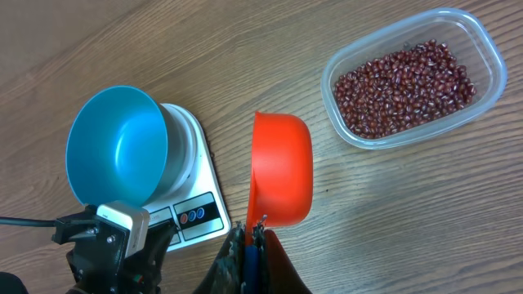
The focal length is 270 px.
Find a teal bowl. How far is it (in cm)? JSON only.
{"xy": [124, 146], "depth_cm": 40.4}
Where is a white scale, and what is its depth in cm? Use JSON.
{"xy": [189, 205], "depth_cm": 38.0}
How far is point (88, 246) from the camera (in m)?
0.23
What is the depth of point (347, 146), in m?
0.34
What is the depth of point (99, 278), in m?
0.24
